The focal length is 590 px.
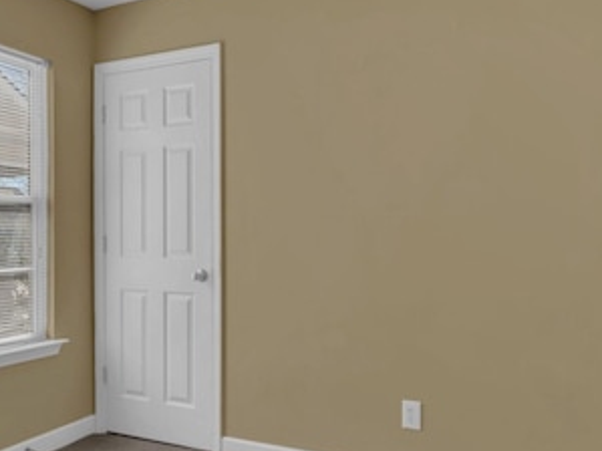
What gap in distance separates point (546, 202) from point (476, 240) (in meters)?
0.33

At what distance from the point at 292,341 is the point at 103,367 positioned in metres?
1.30

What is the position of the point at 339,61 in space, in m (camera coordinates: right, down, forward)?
(0.18, -0.81, 2.97)

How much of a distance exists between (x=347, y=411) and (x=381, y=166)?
3.98ft

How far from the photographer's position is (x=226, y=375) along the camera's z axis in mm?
3208

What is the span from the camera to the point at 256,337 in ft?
10.3

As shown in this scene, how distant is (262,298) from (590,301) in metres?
1.55

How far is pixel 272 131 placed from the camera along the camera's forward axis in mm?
3119

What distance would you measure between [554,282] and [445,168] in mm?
680

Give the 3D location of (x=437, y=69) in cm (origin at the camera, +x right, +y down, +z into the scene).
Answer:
(62, -71, 275)

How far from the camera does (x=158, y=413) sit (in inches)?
134

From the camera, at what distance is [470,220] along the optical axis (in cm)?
267

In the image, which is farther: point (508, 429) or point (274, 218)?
point (274, 218)

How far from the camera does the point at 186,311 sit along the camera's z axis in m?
3.34

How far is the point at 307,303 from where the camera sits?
302cm

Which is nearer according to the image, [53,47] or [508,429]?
[508,429]

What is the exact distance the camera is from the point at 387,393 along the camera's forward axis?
282cm

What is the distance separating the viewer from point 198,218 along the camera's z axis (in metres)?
3.30

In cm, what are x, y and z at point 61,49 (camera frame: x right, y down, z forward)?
(-137, -100, 340)

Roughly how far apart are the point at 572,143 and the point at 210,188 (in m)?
1.80
